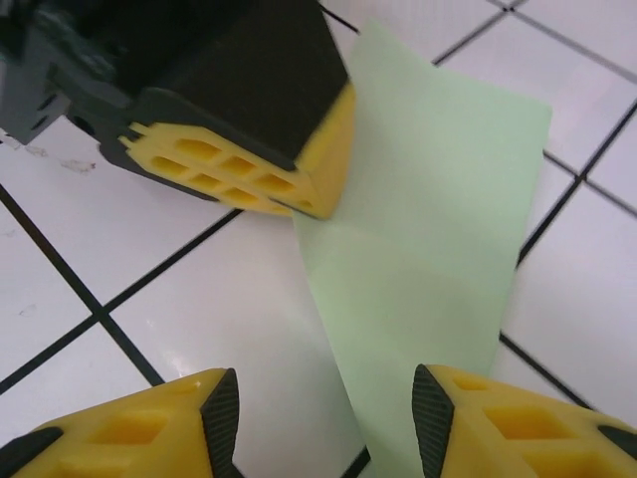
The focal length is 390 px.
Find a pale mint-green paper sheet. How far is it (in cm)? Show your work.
Position in the image: (410, 264)
Edge pixels: (298, 231), (510, 284)
Apparent size = √((510 − 298)² + (284 − 231)²) = 219 px
Real size ≈ 9.0 cm
Depth = focal length × real size ÷ apparent size = 390 × 9.0 ÷ 219 = 16.0 cm
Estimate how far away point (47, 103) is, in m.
0.10
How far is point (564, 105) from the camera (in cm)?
22.0
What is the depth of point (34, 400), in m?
0.13
